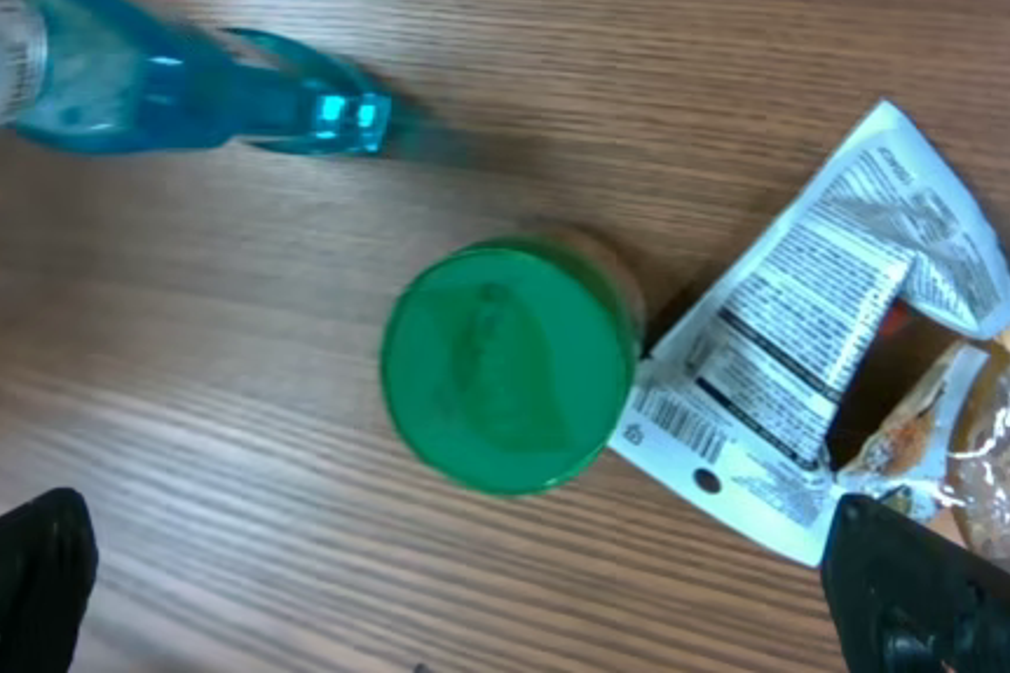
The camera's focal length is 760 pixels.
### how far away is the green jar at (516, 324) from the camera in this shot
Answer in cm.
19.3 centimeters.

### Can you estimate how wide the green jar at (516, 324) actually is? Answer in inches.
2.6 inches.

